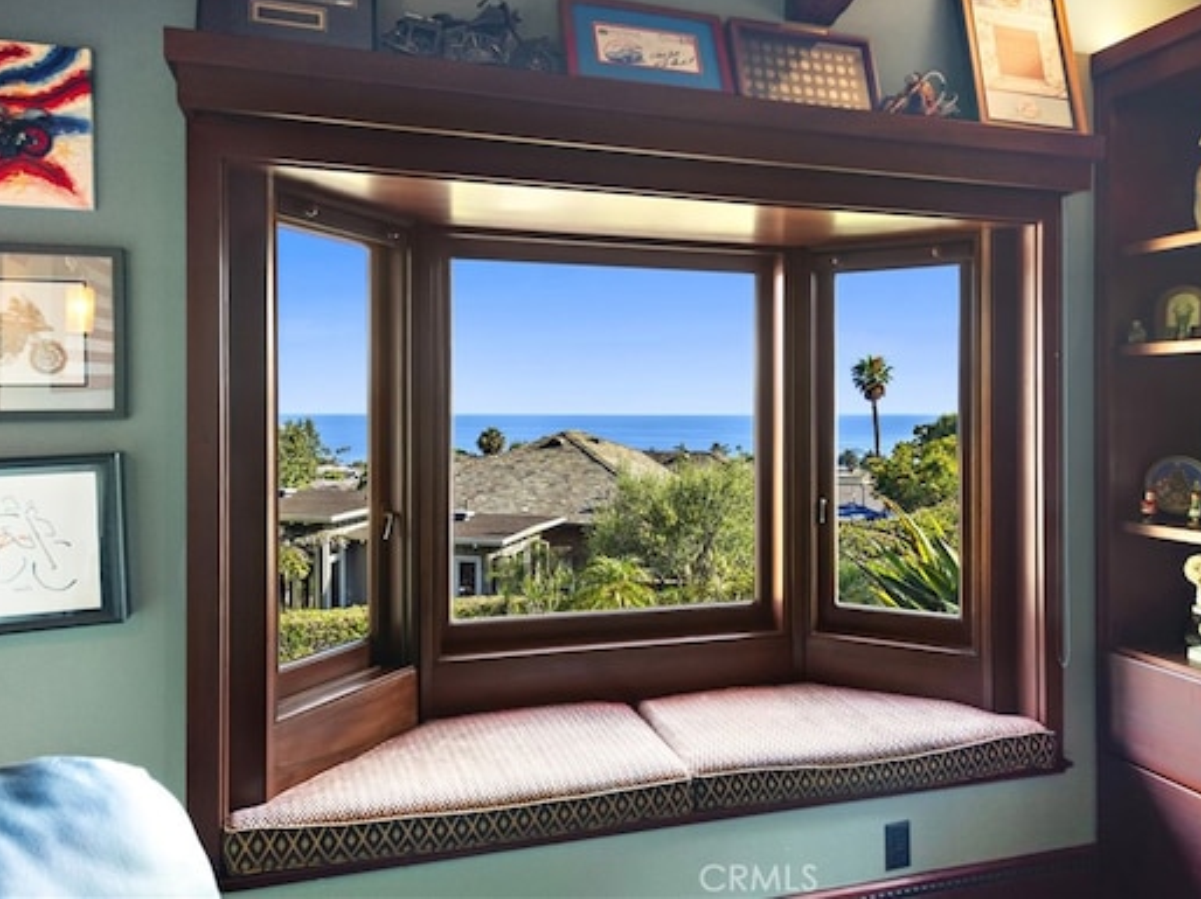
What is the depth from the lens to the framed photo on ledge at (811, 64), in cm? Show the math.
Edges: (730, 56), (875, 74)
Physical span across the line of sight ≈ 35.1 cm
Span in the image = √((875 - 730)² + (74 - 56)²) = 146 px
Focal length ≈ 820 px
Depth = focal length · physical span / span in the image = 820 · 35.1 / 146 = 197.1 cm
